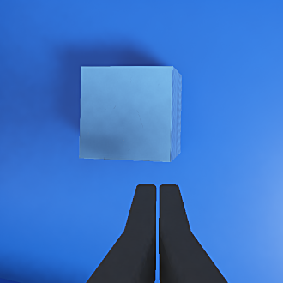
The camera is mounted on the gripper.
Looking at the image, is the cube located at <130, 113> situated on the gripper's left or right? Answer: left
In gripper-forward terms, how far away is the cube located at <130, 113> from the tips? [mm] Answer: 50 millimetres
